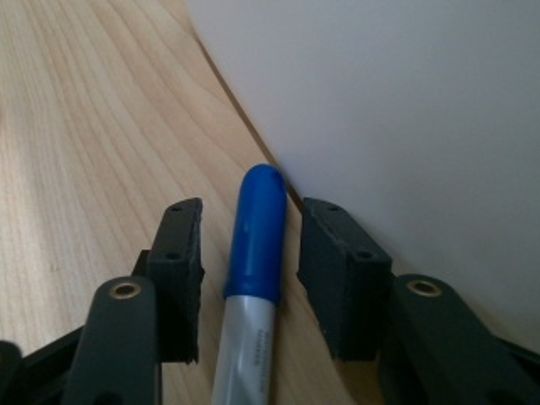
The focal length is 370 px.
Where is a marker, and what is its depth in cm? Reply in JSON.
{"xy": [252, 291], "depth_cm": 10.9}
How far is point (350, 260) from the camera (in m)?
0.07
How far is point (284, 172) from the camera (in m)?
0.12
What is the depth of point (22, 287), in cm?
11.4
